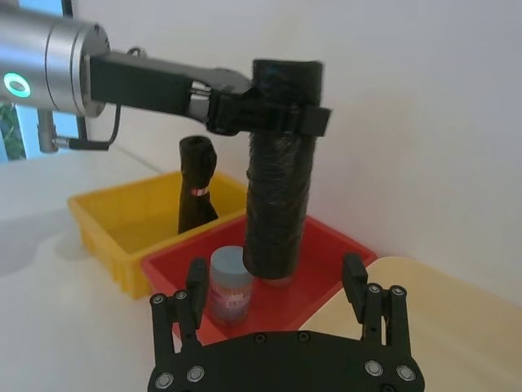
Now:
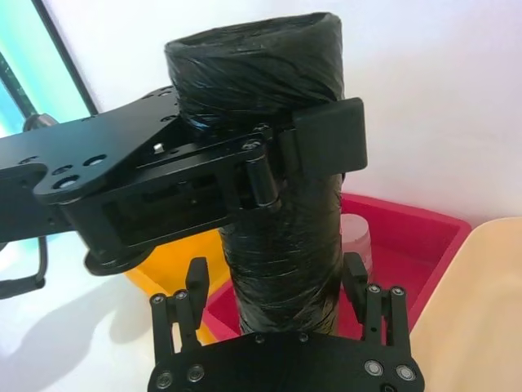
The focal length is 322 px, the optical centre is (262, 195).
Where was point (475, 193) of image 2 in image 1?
[389, 232]
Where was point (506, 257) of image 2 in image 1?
hidden
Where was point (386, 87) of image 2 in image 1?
[350, 129]
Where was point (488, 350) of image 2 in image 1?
hidden
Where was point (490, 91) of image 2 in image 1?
[420, 157]
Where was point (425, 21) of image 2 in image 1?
[392, 91]
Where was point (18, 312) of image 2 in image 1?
out of view
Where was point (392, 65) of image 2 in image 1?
[360, 114]
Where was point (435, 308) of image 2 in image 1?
[337, 303]
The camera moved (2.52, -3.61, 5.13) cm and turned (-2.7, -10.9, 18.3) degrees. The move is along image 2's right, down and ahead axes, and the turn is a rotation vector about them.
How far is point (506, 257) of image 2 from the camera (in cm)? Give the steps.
Match in image 1: hidden, so can't triangulate
Depth by eye ≈ 32.6 cm
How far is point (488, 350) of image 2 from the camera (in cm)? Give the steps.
Match in image 1: hidden, so can't triangulate
Depth by eye ≈ 28.8 cm
